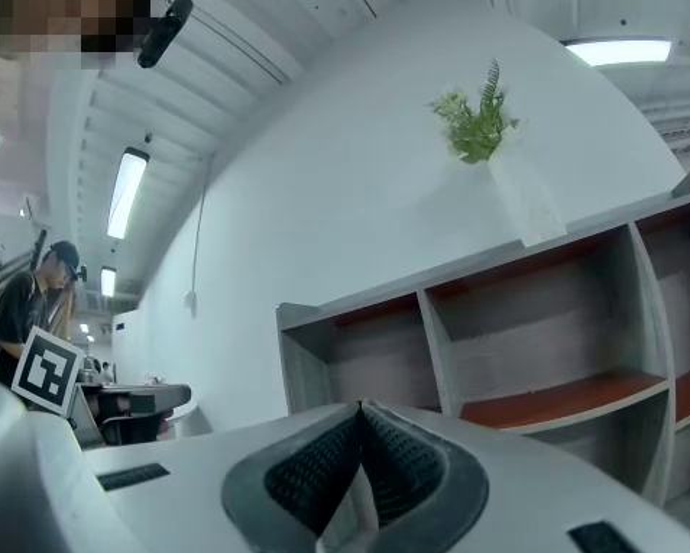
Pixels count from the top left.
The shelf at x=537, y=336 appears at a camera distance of 0.278 metres.
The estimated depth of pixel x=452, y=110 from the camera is 0.299 metres.
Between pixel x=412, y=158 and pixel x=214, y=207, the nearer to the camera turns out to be pixel x=412, y=158.
